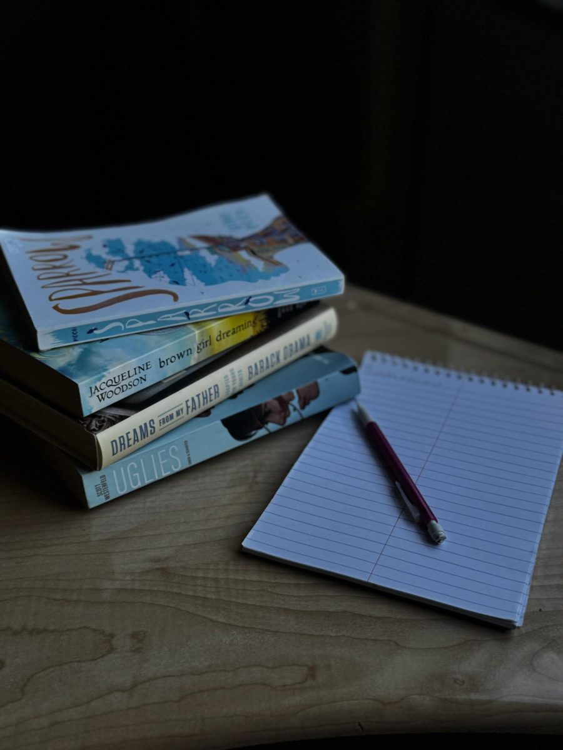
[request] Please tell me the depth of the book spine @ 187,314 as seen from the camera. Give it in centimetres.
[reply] 69.6
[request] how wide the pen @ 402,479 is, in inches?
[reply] 0.4
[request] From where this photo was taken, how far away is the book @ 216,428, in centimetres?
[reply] 70.9
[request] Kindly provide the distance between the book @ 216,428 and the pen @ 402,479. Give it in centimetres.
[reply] 11.6
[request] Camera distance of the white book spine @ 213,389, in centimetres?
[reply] 70.7
